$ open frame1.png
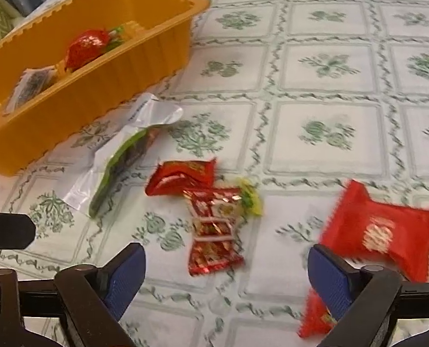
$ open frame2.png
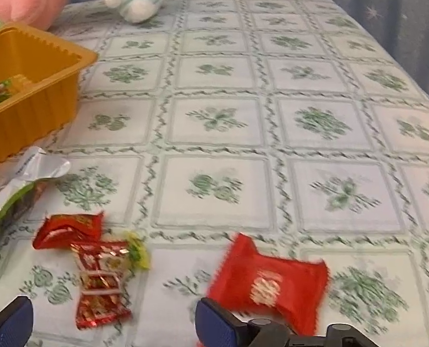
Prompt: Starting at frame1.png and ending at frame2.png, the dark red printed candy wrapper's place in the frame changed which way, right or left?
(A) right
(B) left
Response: (B) left

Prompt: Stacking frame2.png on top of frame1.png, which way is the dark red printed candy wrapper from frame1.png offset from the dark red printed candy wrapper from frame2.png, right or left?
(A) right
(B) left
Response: (A) right

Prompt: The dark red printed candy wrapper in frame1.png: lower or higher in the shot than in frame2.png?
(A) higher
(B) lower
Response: (A) higher

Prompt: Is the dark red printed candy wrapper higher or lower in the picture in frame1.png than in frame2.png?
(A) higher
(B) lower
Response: (A) higher

